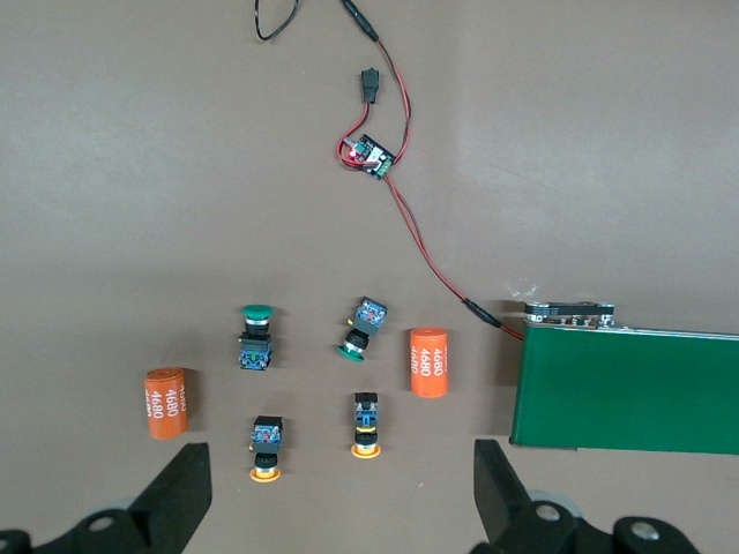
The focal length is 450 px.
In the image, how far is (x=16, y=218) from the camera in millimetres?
550

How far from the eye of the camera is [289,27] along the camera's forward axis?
53.0 cm

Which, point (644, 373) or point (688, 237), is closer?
point (644, 373)

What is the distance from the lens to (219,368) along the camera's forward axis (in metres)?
0.591

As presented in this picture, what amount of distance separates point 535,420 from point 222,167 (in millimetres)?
494

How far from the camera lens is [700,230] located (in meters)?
0.584

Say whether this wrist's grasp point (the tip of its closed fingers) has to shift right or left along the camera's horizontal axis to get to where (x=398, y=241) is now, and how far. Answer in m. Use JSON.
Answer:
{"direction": "right", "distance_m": 0.043}

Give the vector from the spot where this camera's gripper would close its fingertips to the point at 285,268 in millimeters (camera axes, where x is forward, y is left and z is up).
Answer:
(409, 101, 80)

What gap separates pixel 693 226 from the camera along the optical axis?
1.913 ft

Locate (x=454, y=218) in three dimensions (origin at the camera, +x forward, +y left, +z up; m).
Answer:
(0.571, -0.104, 0.081)

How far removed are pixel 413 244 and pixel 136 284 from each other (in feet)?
1.175

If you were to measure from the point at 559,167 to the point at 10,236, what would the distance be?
2.277ft

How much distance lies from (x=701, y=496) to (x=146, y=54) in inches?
37.48

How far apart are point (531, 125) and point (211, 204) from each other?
412 millimetres

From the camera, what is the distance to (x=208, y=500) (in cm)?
15.1

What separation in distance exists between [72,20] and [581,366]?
0.727 metres

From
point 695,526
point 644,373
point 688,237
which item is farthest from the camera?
point 695,526

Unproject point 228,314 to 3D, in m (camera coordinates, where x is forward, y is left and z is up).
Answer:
(0.580, 0.188, -0.042)

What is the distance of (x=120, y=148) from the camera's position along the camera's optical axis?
54.3cm

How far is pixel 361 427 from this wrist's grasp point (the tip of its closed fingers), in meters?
0.426

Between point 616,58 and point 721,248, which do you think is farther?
point 721,248

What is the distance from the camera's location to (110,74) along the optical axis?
0.530 metres

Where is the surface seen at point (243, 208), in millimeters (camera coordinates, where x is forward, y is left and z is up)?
(559, 163, 92)

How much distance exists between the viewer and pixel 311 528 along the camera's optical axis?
63.0 cm

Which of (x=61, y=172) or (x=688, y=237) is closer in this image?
(x=61, y=172)

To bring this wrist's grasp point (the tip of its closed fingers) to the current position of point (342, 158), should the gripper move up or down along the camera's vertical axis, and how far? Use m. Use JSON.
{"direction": "up", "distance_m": 0.213}

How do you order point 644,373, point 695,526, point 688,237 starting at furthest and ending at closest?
point 695,526 → point 688,237 → point 644,373
